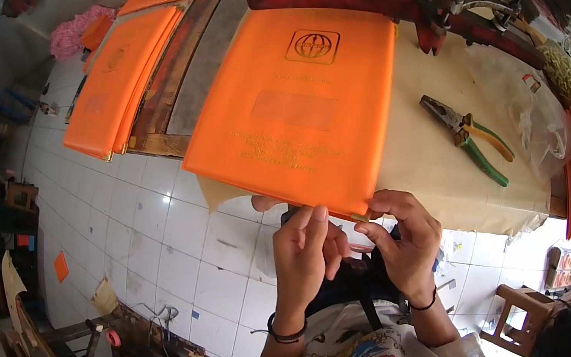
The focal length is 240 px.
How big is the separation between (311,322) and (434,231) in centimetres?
34.2

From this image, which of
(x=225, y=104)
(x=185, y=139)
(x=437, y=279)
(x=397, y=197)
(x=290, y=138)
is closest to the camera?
(x=397, y=197)

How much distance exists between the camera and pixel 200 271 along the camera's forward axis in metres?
1.16

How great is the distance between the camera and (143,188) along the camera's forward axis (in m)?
1.30

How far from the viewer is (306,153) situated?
0.25 meters

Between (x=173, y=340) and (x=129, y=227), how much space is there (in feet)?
2.61

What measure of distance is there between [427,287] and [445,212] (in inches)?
4.16

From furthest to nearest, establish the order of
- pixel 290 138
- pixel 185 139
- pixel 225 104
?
pixel 185 139 > pixel 225 104 > pixel 290 138

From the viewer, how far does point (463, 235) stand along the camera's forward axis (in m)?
0.94

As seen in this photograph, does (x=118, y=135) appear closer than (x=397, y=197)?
No

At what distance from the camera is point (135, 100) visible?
337 millimetres

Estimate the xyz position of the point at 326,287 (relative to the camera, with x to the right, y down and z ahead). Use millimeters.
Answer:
(93, 247, 486)

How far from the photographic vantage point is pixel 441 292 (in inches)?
35.38

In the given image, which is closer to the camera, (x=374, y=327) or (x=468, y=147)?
(x=468, y=147)

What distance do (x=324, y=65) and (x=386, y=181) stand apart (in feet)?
0.54

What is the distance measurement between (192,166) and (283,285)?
18.7 cm

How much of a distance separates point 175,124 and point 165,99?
0.06 metres

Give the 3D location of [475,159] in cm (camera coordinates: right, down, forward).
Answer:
(25.0, -2.7, 23.3)

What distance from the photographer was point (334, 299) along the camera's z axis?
0.45 metres

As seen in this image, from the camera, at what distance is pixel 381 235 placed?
0.22 m

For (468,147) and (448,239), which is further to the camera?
(448,239)

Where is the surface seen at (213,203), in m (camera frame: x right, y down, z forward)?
(-0.389, 0.135, 1.226)

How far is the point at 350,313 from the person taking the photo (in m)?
0.40
